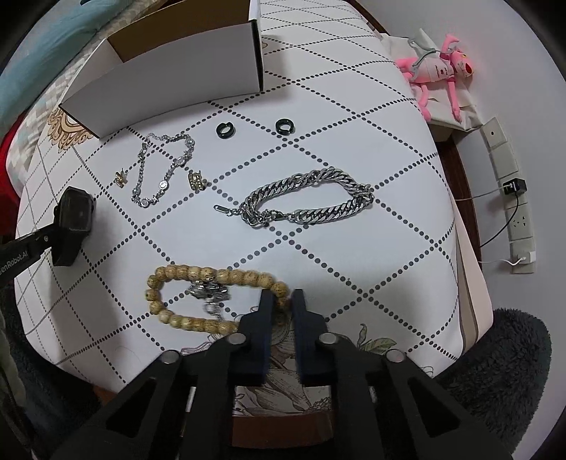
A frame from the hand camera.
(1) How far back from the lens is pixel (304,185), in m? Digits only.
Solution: 0.138
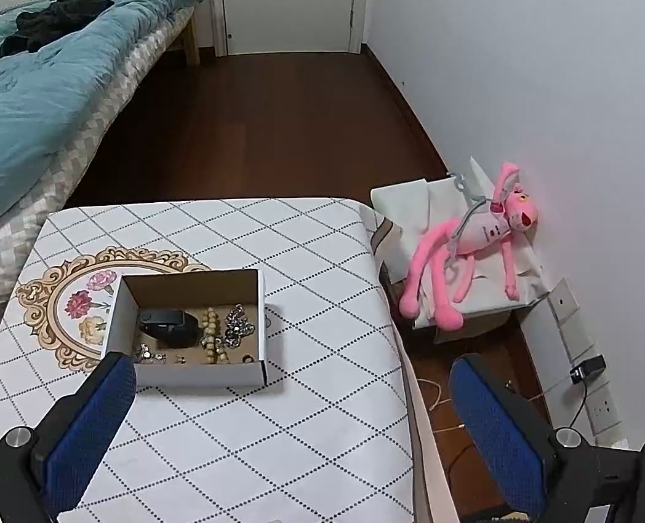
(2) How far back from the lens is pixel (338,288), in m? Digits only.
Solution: 0.520
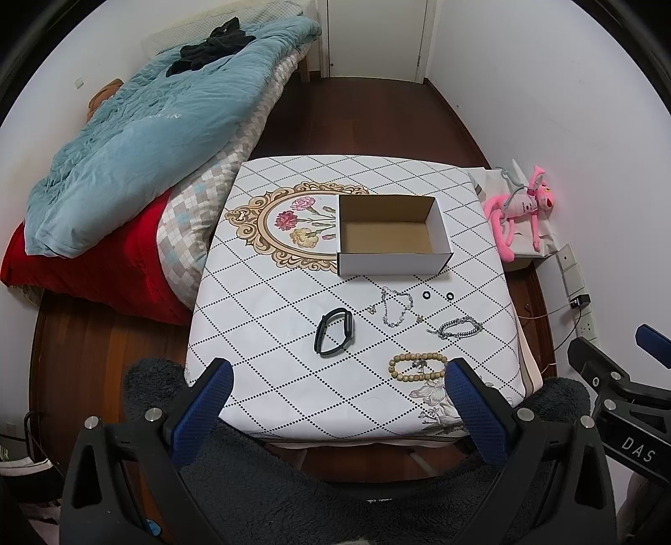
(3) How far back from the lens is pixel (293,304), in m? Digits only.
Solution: 0.410
